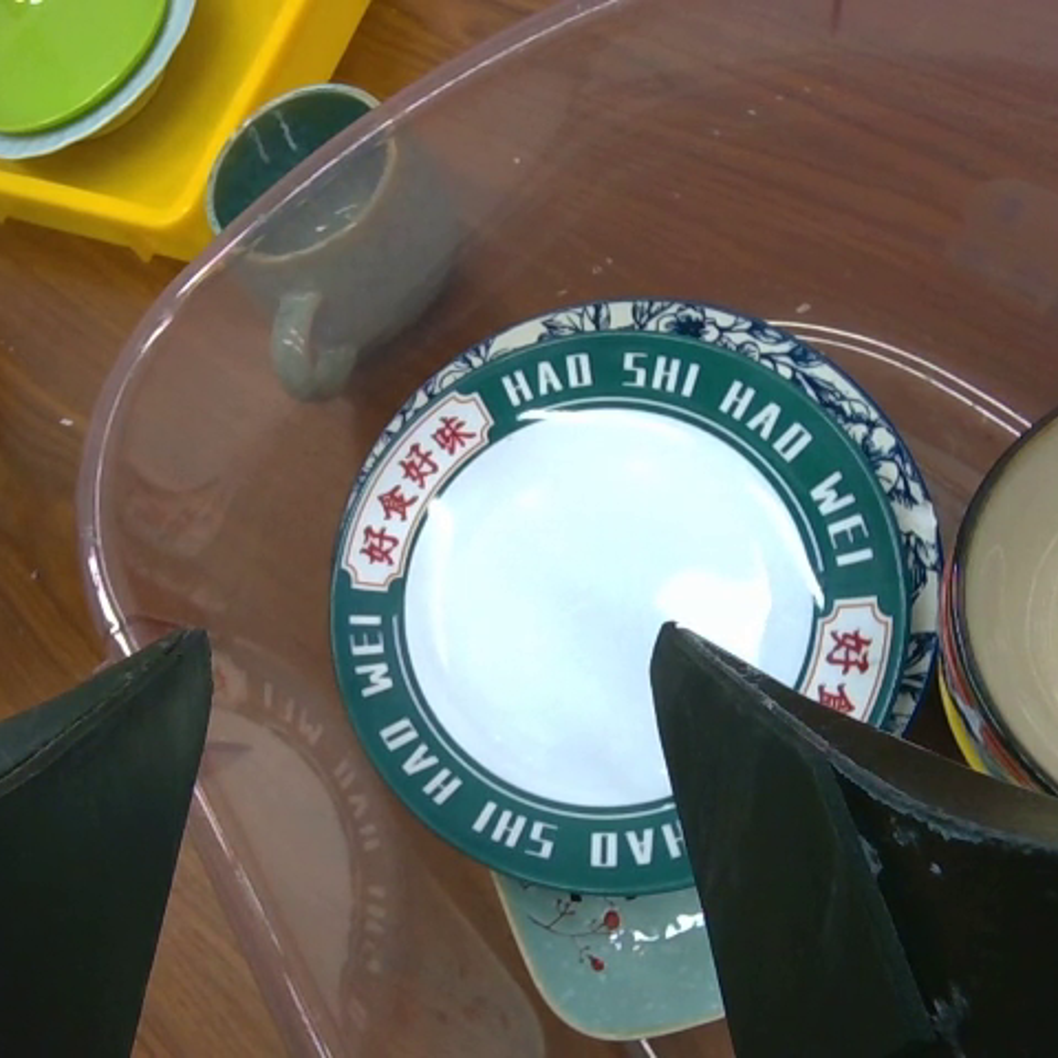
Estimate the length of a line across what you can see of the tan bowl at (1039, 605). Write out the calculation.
Real size ≈ 8.7 cm
Opposite edges: (1039, 424), (1039, 772)
Apparent size = 772 - 424 = 348 px
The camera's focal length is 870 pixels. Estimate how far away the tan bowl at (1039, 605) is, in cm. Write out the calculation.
Distance = focal length · real size / apparent size = 870 · 8.7 / 348 = 21.7 cm
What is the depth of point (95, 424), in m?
0.265
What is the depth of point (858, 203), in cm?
38.1
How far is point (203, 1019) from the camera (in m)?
0.363
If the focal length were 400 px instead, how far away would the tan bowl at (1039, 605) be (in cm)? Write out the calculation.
Distance = focal length · real size / apparent size = 400 · 8.7 / 348 = 10.0 cm
